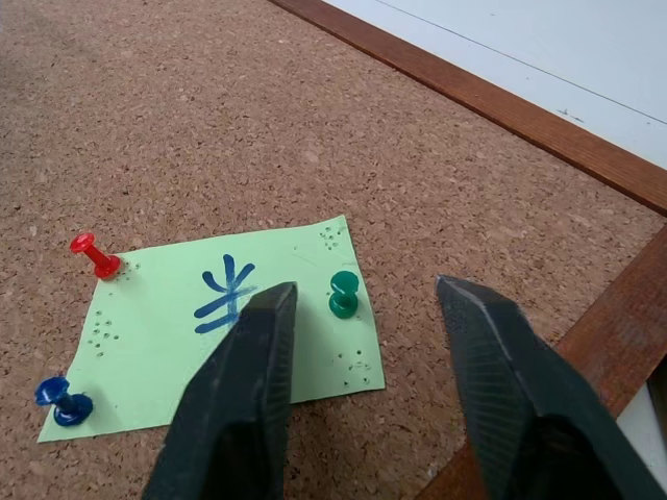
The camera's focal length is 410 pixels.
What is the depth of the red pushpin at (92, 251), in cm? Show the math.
True span: about 1.4 cm
Opposite edges: (77, 236), (115, 274)
Span in pixels = sqrt((115 - 77)^2 + (274 - 236)^2) = 54 px
Depth = focal length * true span / span in pixels = 410 * 1.4 / 54 = 10.6 cm
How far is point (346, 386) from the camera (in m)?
0.096
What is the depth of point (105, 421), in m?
0.094
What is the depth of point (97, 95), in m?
0.173
